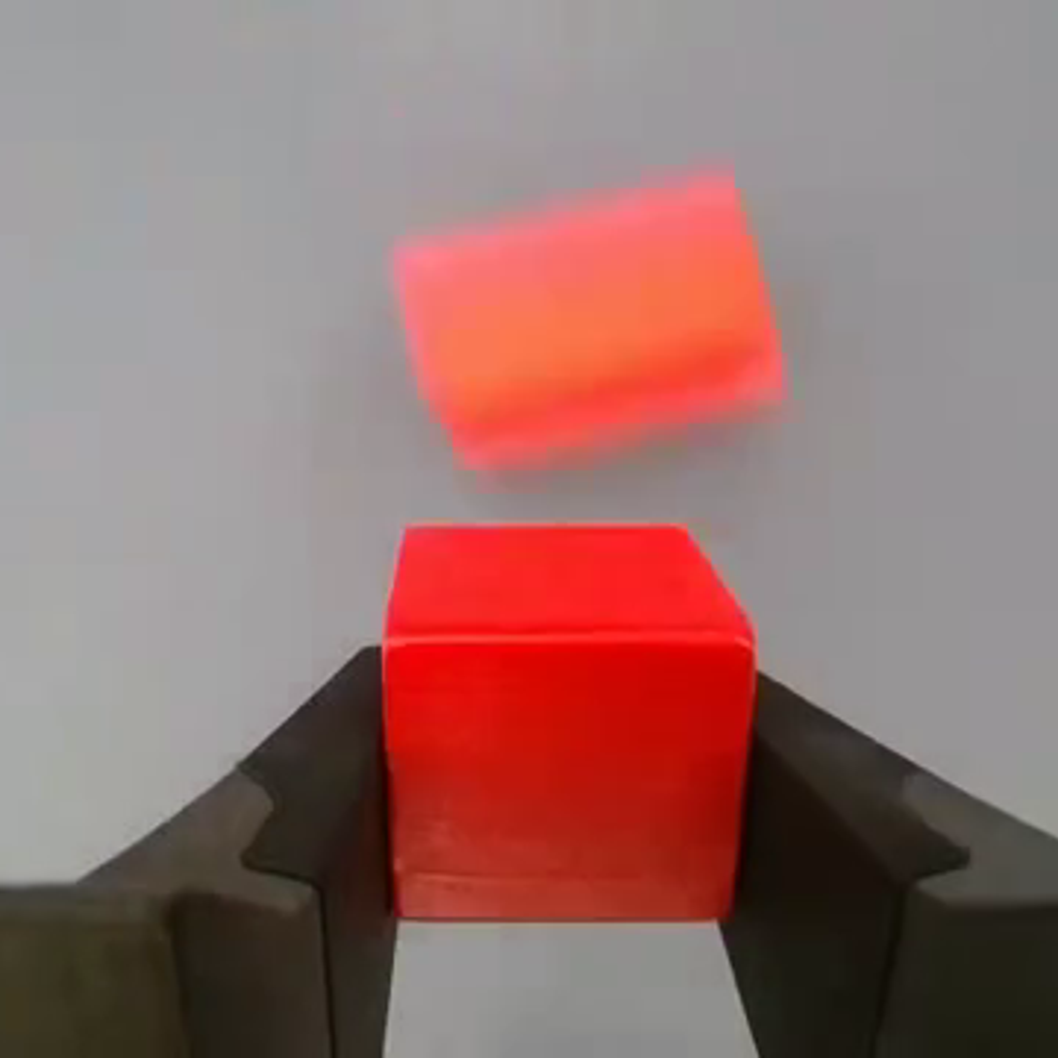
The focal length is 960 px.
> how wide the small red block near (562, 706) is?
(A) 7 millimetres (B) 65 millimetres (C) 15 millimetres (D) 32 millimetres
D
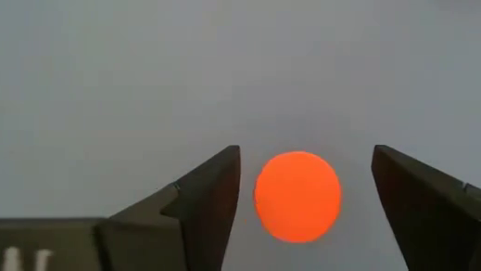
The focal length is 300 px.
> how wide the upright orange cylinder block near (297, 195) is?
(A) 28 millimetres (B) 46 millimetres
A
